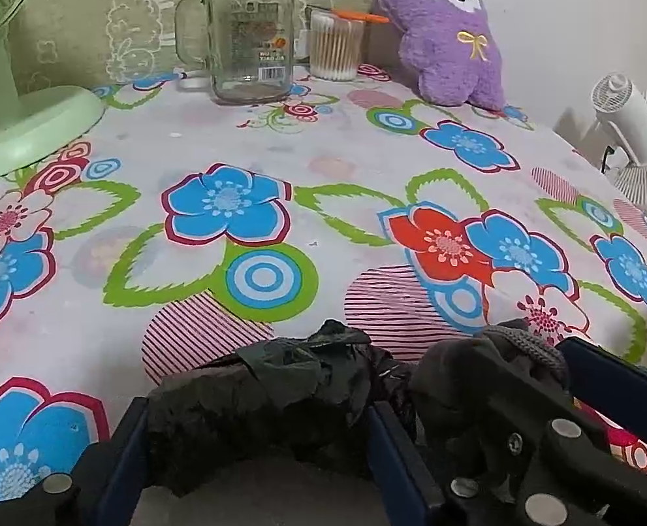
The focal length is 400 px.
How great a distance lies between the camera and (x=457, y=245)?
0.22m

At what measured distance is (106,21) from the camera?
341 millimetres

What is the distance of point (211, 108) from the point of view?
328 millimetres

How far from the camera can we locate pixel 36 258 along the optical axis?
6.97 inches

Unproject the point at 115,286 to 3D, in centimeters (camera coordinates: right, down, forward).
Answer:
(-9.6, 1.0, 16.9)

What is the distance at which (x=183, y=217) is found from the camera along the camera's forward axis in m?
0.21

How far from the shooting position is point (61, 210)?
20.9 cm

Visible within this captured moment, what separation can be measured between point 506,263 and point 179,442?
190mm

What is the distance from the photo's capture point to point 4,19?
6.69 inches

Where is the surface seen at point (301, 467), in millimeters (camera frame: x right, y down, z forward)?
(-5, 67, 121)

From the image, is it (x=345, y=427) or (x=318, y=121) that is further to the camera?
(x=318, y=121)

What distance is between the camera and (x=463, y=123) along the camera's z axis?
360mm

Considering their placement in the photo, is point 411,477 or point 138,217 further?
point 138,217

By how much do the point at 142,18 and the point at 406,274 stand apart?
400mm

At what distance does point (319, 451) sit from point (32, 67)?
0.49 meters

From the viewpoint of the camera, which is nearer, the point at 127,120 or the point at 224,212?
the point at 224,212

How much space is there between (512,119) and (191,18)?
14.69 inches
